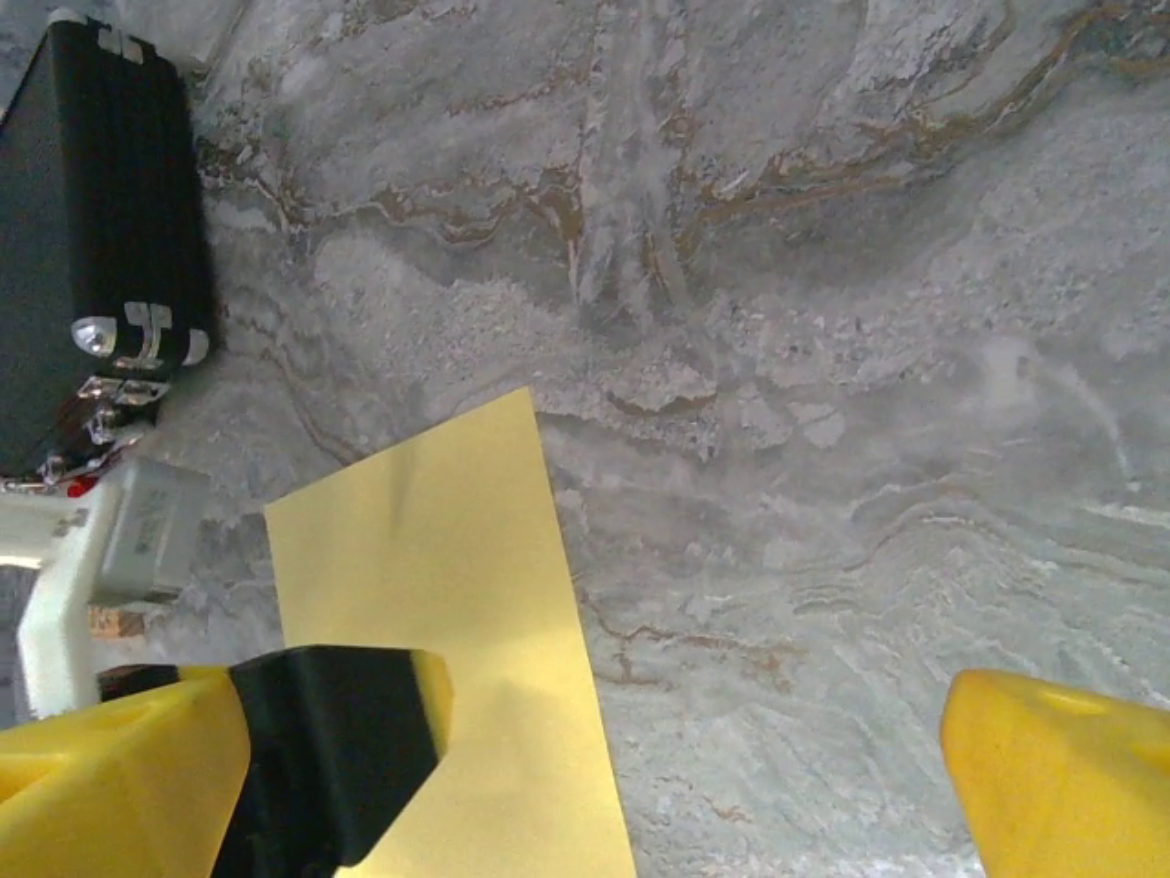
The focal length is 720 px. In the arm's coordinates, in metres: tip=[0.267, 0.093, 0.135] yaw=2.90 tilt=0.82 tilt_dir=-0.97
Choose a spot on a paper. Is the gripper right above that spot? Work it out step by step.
Paper: pixel (425, 547)
Spot straight below the gripper: (880, 593)
Error right in the image ~ -0.183 m
Error up in the image ~ 0.006 m
Image right, in the arm's axes = (cos(yaw), sin(yaw)) = (cos(2.90), sin(2.90)) = (-0.971, 0.239)
Image up, in the arm's axes = (-sin(yaw), cos(yaw)) = (-0.239, -0.971)
Move = error right * image right + error up * image up = -0.183 * (-0.971, 0.239) + 0.006 * (-0.239, -0.971) = (0.176, -0.050) m
Goal = tip + move = (0.267, 0.093) + (0.176, -0.050) = (0.443, 0.043) m
Length of the move = sqrt(0.176**2 + (-0.050)**2) = 0.183 m
Lined up (within 0.02 m)? 0.183 >= 0.02, so no
